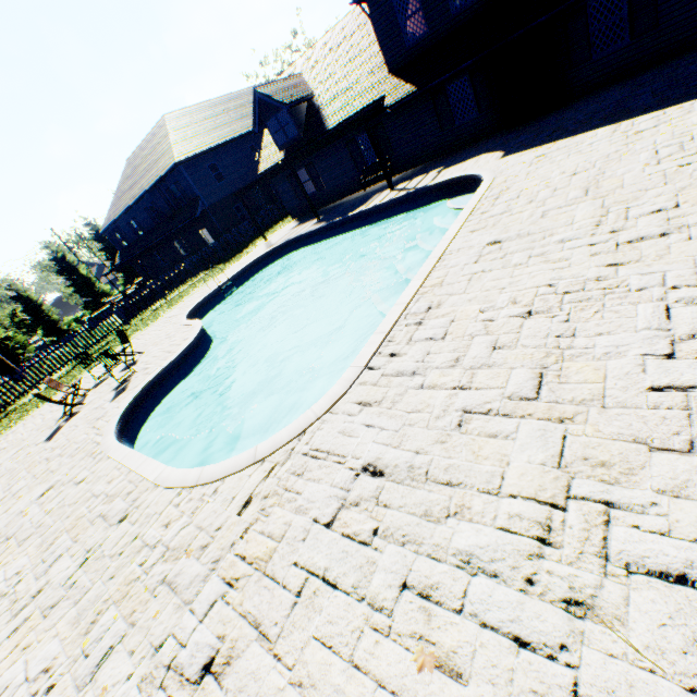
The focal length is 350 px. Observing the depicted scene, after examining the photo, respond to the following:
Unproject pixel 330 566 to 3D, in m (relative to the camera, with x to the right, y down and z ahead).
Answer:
(-0.16, 1.89, 3.01)

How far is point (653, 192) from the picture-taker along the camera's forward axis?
5.36 meters

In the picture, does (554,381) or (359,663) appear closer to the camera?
(359,663)

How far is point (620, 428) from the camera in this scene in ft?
9.18

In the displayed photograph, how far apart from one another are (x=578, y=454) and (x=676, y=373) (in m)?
1.14

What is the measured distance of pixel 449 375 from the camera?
4.24 metres

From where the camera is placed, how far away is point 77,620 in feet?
12.8

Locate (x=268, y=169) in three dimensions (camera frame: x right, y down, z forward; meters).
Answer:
(-5.05, -11.31, 22.00)

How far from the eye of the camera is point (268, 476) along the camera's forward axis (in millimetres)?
4312

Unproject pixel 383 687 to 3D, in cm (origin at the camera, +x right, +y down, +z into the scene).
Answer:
(22, 215, 221)

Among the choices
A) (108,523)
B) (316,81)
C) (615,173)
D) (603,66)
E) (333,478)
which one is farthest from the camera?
(316,81)

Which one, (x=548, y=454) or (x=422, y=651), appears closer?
(x=422, y=651)

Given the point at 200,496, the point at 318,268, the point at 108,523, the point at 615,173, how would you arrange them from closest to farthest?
the point at 200,496 → the point at 108,523 → the point at 615,173 → the point at 318,268

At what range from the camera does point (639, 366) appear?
10.3ft

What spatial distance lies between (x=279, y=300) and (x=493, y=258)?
48.8 feet

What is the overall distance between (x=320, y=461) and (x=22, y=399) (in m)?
21.5

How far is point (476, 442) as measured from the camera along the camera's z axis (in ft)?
10.9

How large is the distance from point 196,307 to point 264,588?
14716 mm

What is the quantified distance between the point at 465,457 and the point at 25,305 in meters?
51.2

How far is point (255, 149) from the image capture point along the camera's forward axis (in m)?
34.0

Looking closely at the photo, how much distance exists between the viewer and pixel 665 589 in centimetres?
198

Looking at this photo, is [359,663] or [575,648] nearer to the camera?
[575,648]

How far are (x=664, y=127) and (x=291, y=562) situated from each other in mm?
10255
